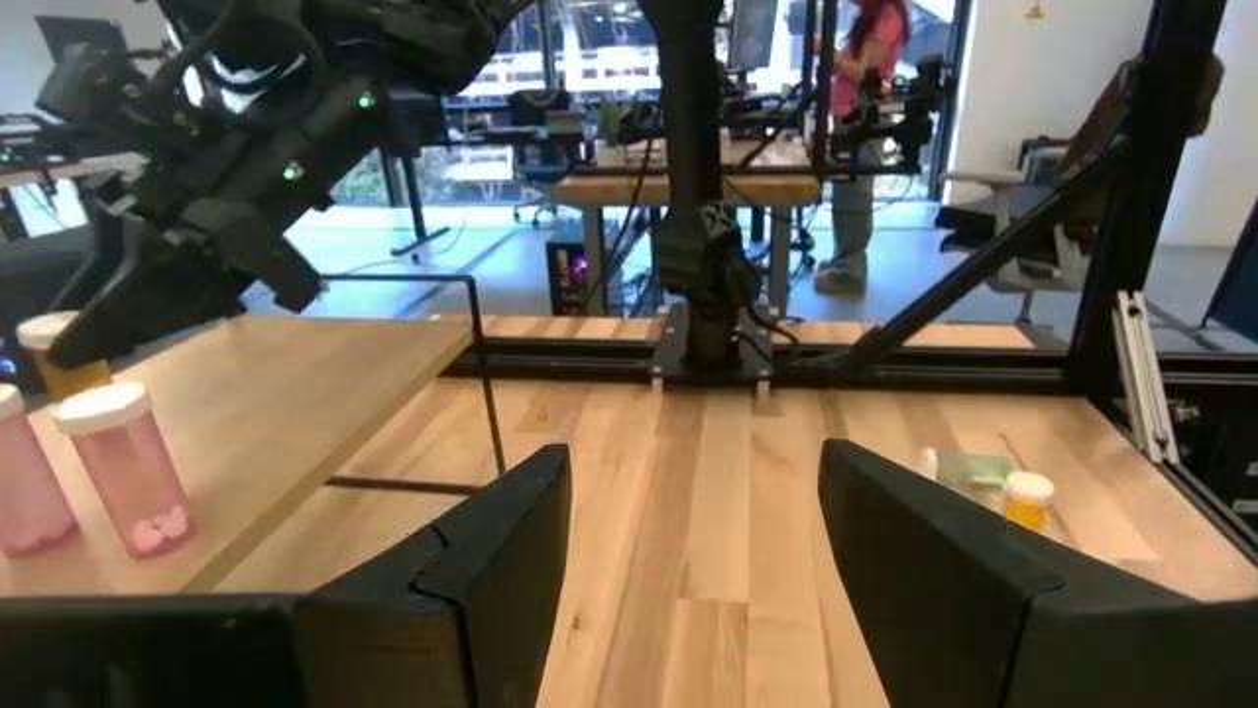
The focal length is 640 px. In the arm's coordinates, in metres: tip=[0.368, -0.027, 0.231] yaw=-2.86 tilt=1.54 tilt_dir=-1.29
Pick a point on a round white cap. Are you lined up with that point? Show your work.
Round white cap: at (1029, 484)
Spot straight below the gripper: below the picture
Gap right in the picture ~ 0.232 m
Gap up in the picture ~ 0.248 m
Picture right, in the arm's axes = (cos(yaw), sin(yaw)) = (cos(-2.86), sin(-2.86)) = (-0.961, -0.278)
Picture up, in the arm's axes = (-sin(yaw), cos(yaw)) = (0.278, -0.961)
Move = gap right * picture right + gap up * picture up = 0.232 * (-0.961, -0.278) + 0.248 * (0.278, -0.961) = (-0.154, -0.303) m
Target = tip + move = (0.368, -0.027) + (-0.154, -0.303) = (0.214, -0.330) m
Length of the move = sqrt((-0.154)**2 + (-0.303)**2) = 0.340 m
Lined up (within 0.02 m)? 0.340 >= 0.02, so no
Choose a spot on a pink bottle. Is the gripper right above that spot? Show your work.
Pink bottle: at (103, 415)
Spot straight below the gripper: below the picture
Gap right in the picture ~ -0.198 m
Gap up in the picture ~ 0.101 m
Picture right, in the arm's axes = (cos(yaw), sin(yaw)) = (cos(-2.86), sin(-2.86)) = (-0.961, -0.278)
Picture up, in the arm's axes = (-sin(yaw), cos(yaw)) = (0.278, -0.961)
Move = gap right * picture right + gap up * picture up = -0.198 * (-0.961, -0.278) + 0.101 * (0.278, -0.961) = (0.218, -0.042) m
Target = tip + move = (0.368, -0.027) + (0.218, -0.042) = (0.586, -0.069) m
Length of the move = sqrt(0.218**2 + (-0.042)**2) = 0.222 m
Lined up (within 0.02 m)? 0.222 >= 0.02, so no
